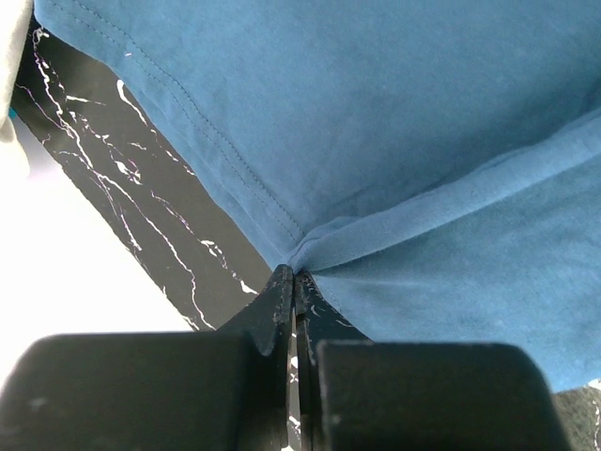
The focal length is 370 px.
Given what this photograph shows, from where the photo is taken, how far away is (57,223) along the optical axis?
0.942 feet

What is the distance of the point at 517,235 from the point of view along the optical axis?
136mm

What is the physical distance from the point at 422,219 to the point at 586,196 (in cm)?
5.4

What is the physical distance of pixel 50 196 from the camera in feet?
0.90

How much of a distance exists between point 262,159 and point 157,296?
0.15 meters

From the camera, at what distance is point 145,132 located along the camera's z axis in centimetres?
19.8

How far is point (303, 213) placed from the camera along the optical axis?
175 mm

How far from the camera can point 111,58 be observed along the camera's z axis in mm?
176

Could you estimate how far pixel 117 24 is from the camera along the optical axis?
0.558 feet

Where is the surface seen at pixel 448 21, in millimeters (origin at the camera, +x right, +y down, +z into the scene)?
(48, -67, 118)

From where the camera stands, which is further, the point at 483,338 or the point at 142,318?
the point at 142,318

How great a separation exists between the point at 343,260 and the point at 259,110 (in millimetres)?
75

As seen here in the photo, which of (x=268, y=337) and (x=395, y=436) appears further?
(x=268, y=337)

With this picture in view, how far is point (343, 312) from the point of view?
7.26 inches

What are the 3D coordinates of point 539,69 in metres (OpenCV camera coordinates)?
(0.075, -0.050, 0.114)

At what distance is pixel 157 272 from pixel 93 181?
0.238ft

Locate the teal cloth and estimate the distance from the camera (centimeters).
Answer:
(376, 141), 14.5 centimeters

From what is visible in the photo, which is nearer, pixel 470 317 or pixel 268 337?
pixel 268 337
